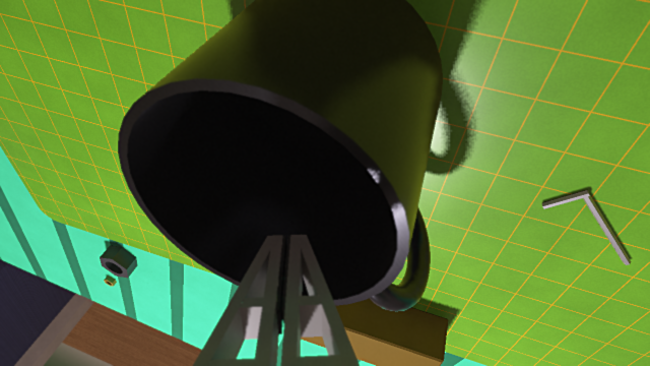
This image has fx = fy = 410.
Distance from the fingertips to the mug: 7.2 cm.
To be in line with the block, the fingertips should slide 5.7 cm to the right.
To line the gripper up with the nut located at (120, 259), it needs to move 15.5 cm to the left.
